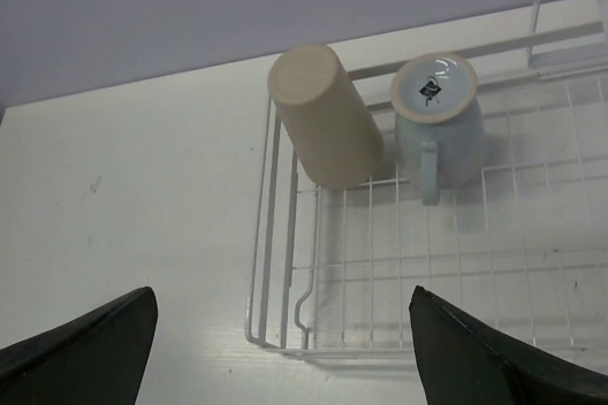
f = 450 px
Check the length of the light blue handled mug. Answer in a sentence. -> Physically, the light blue handled mug is about 11.7 centimetres in length.
Give me the width of the light blue handled mug, please. Answer in a sentence. -> The light blue handled mug measures 7.2 centimetres across.
What's the length of the vector from the light blue handled mug seen at (440, 131) to the white dish rack seen at (539, 247)? Answer in a sentence. -> Going straight from the light blue handled mug seen at (440, 131) to the white dish rack seen at (539, 247) covers 15.9 centimetres.
Estimate the distance from the camera to the white dish rack. Answer in a sentence. -> Looking through the camera, the white dish rack is about 42.0 centimetres away.
